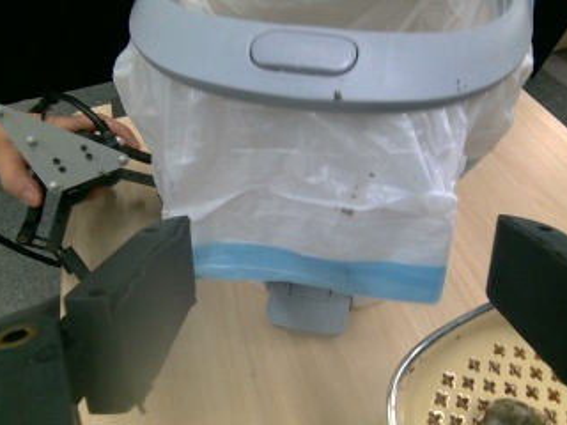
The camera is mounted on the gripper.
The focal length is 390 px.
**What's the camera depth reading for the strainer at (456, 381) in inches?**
8.2 inches.

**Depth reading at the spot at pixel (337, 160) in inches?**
6.1 inches.

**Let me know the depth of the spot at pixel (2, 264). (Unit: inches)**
46.0 inches.

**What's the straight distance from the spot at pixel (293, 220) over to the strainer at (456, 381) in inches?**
5.2 inches.

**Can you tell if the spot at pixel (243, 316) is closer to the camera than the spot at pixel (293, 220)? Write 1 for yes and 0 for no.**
0

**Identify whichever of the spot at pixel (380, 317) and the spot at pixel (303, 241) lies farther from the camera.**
The spot at pixel (380, 317).

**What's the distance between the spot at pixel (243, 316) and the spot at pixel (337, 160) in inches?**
9.1 inches.

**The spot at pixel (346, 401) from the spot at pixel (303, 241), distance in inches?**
7.3 inches.

